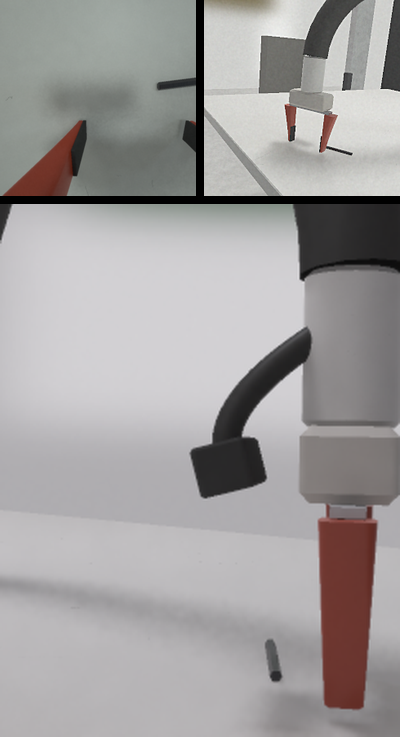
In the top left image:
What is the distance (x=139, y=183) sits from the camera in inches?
4.95

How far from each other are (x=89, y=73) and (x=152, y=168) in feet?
0.356

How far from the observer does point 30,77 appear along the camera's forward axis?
10.1cm

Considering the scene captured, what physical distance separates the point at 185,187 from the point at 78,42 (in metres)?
0.172

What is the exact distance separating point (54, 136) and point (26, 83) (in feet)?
0.167

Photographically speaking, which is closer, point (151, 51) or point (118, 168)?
point (151, 51)

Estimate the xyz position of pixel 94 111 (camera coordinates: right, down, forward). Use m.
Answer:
(-0.003, 0.011, 0.106)

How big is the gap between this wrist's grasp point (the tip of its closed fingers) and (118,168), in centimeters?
4.9

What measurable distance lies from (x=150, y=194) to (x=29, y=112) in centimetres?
14.6

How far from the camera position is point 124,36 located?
0.089 metres

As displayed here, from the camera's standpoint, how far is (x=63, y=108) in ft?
0.351

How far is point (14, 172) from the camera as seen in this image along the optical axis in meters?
0.129

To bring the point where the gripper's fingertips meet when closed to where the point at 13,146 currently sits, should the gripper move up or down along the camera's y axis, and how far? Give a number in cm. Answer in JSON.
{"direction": "down", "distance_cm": 1.8}

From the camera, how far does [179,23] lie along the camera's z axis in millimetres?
84

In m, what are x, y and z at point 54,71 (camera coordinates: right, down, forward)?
(-0.033, -0.021, 0.099)

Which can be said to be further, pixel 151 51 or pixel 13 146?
pixel 13 146

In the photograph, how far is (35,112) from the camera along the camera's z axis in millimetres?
110

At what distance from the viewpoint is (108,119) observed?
0.352ft

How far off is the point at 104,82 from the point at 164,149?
0.273 feet

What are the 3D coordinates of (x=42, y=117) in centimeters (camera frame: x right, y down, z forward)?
(-4.7, 1.7, 11.0)

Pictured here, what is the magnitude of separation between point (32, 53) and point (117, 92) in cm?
7.0

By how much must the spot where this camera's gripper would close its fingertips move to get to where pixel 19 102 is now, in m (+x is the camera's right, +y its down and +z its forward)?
(-0.095, -0.022, 0.006)

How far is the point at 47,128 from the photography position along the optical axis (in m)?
0.113
